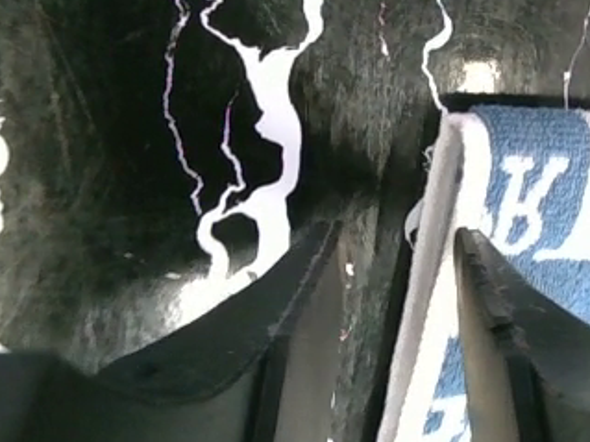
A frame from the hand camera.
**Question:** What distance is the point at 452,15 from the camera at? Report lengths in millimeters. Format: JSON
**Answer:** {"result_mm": 150}

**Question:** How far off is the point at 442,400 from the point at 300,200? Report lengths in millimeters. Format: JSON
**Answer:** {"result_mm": 60}

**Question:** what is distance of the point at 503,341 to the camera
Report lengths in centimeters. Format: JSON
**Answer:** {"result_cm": 8.5}

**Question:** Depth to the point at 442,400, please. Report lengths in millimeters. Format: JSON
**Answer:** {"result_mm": 173}

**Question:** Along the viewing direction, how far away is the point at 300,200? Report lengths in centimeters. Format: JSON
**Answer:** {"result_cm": 15.7}

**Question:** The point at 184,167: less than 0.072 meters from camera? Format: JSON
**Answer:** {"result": false}

